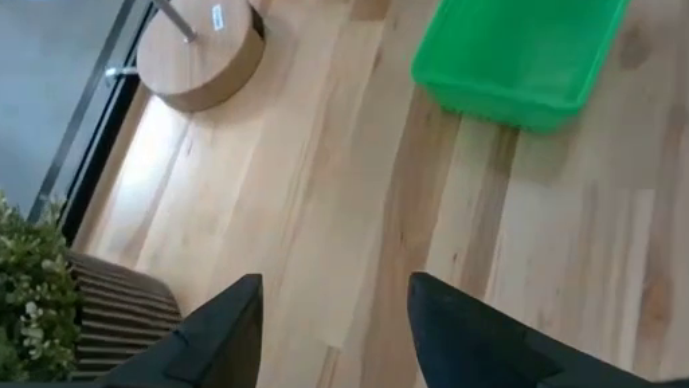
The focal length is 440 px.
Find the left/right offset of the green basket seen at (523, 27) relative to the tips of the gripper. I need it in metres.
0.172 to the right
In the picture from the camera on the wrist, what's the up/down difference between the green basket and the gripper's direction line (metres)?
0.083 up
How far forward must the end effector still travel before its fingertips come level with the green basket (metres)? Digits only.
0.294
